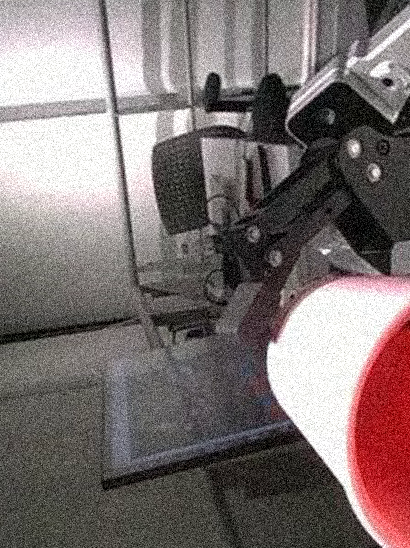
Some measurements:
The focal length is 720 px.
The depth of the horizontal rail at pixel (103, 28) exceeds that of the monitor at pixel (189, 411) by 5.9 feet.
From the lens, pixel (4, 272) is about 10.7 feet away.
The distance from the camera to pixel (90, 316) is 11.2 feet.
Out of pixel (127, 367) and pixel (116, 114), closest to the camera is pixel (127, 367).
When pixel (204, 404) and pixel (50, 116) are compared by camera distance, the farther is pixel (50, 116).
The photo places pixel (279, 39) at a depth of 10.7 feet.
